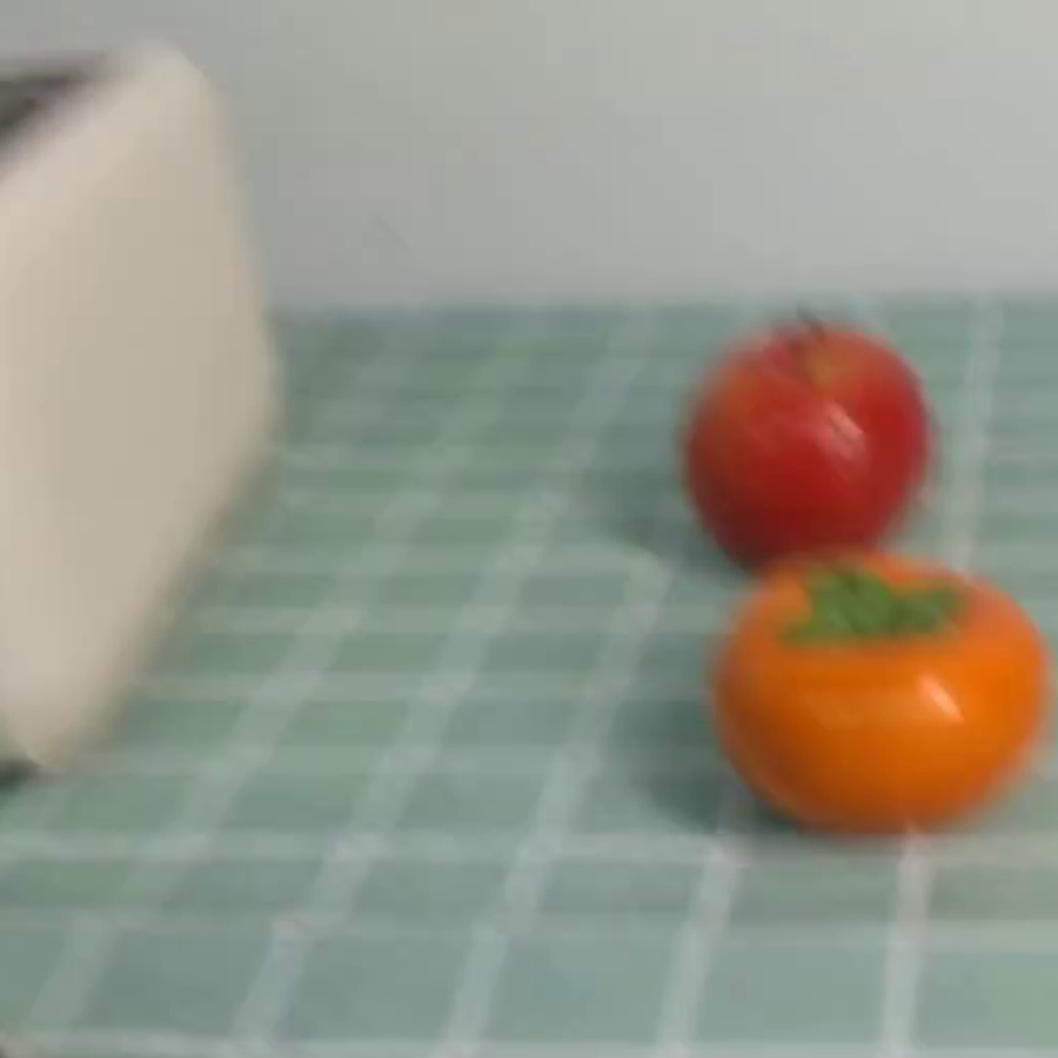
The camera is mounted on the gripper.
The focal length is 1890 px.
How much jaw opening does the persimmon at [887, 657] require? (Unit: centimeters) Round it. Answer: I'd estimate 8 centimeters.
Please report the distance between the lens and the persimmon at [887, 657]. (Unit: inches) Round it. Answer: The persimmon at [887, 657] sits about 18 inches away.
